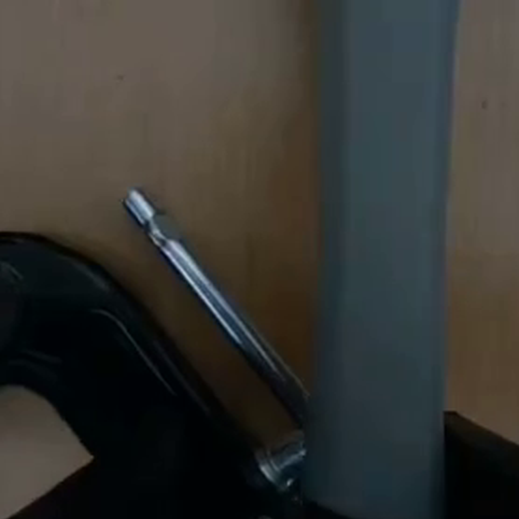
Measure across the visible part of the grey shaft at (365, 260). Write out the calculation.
True span ≈ 1.8 cm
Opposite edges: (322, 259), (443, 262)
Span in pixels = √((443 − 322)² + (262 − 259)²) = 121 px
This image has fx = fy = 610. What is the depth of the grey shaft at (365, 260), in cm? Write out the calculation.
Depth = focal length × true span / span in pixels = 610 × 1.8 / 121 = 9.1 cm
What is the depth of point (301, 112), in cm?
10.7
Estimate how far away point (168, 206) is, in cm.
11.1
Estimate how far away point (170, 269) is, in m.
0.11
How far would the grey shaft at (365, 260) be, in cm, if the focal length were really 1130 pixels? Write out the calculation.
Depth = focal length × true span / span in pixels = 1130 × 1.8 / 121 = 16.8 cm
